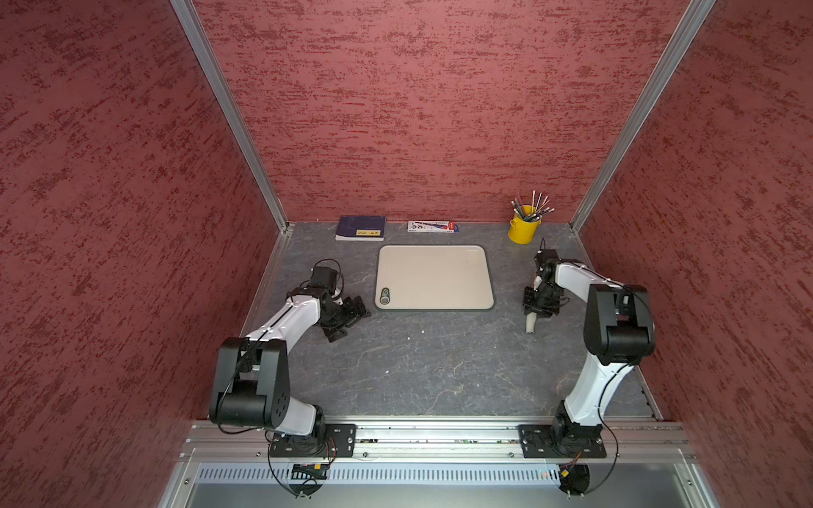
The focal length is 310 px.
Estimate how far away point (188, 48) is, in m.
0.758
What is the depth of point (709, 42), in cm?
71.3
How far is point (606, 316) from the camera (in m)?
0.533
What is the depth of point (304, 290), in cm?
66.8
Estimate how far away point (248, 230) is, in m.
1.021
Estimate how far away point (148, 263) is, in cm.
64.0
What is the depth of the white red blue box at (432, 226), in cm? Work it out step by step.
Real span ≈ 21.1 cm
Opposite edges: (405, 226), (458, 226)
Apparent span = 458 - 405 = 53 px
Distance from the camera = focal length * real span / apparent span = 310 * 21.1 / 53 = 123.4 cm
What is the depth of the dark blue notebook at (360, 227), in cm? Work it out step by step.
Real span ≈ 18.4 cm
Opposite edges: (336, 227), (383, 227)
Apparent span = 383 - 336 = 47 px
Distance from the camera = focal length * real span / apparent span = 310 * 18.4 / 47 = 121.4 cm
